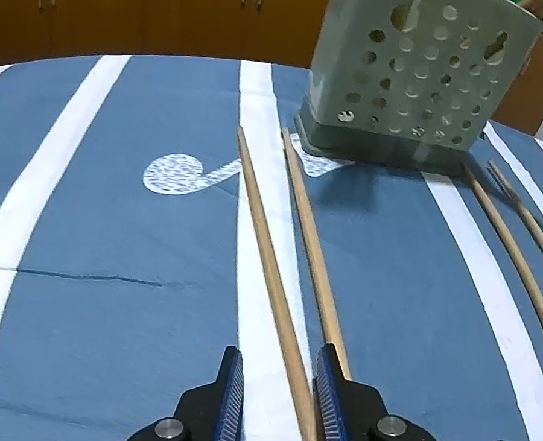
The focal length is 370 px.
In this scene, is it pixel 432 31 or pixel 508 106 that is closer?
pixel 432 31

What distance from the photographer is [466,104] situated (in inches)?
8.77

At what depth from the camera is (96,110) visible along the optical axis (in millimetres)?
242

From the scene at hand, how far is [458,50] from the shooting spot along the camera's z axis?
7.51 inches

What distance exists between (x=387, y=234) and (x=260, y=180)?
7.8cm

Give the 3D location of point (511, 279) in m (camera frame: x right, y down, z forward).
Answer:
(0.152, 0.033, 0.198)

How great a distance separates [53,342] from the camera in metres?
0.12

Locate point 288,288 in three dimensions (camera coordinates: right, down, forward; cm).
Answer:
(0.8, 3.0, 16.5)

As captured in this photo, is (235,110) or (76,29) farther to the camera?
(76,29)

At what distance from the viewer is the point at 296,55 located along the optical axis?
52.93 inches

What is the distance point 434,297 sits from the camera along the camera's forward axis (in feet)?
0.58

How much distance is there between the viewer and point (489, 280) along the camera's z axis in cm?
19.3

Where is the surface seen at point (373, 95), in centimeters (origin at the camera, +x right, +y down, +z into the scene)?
(6.2, -7.9, 21.7)

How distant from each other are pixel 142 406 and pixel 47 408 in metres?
0.04

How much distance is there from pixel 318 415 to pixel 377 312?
6.0 centimetres

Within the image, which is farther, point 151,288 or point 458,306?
point 458,306

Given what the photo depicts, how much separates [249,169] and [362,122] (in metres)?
0.08

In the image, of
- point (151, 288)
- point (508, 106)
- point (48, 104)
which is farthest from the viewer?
point (508, 106)

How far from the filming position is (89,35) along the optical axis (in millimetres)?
1167

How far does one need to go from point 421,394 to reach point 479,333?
5.4 centimetres

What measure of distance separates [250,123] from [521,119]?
6.230 feet

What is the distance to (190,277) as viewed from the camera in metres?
0.16

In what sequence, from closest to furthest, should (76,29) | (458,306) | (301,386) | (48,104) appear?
(301,386)
(458,306)
(48,104)
(76,29)
